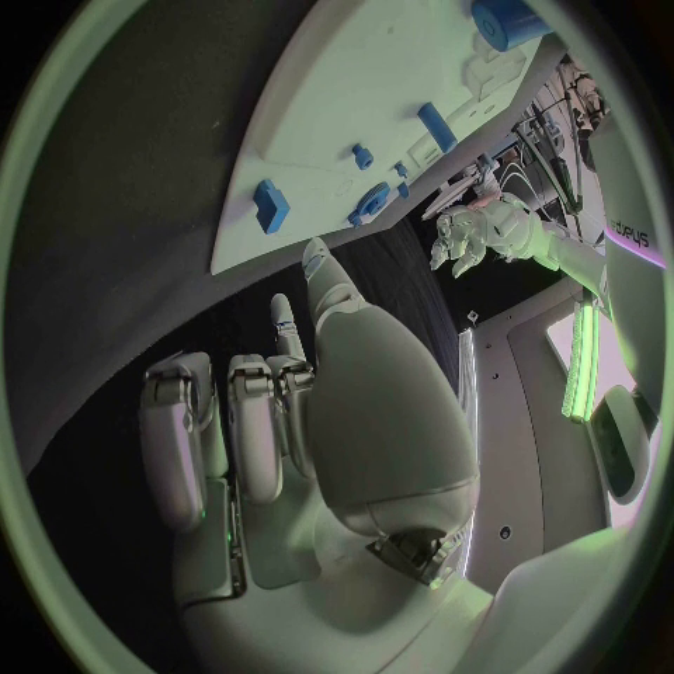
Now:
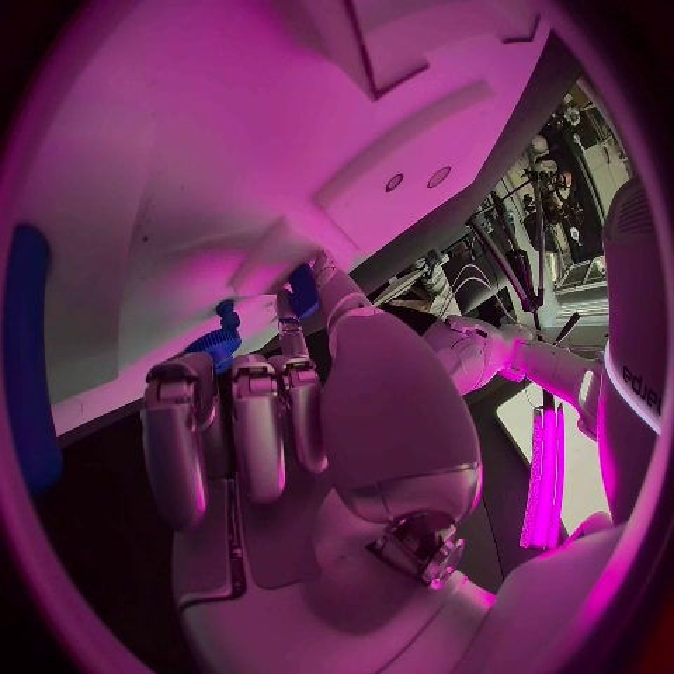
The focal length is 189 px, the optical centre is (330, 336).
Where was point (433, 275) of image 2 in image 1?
[485, 182]
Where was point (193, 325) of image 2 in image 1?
[377, 178]
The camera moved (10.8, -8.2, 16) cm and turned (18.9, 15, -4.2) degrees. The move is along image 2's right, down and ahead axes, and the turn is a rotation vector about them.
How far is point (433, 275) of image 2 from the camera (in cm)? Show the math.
Match in image 1: (485, 182)
Lens distortion: too large to triangulate
Depth by eye ≈ 139.6 cm
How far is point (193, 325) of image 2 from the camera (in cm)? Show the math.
Match in image 1: (377, 178)
Lens distortion: too large to triangulate
Depth by eye ≈ 11.6 cm
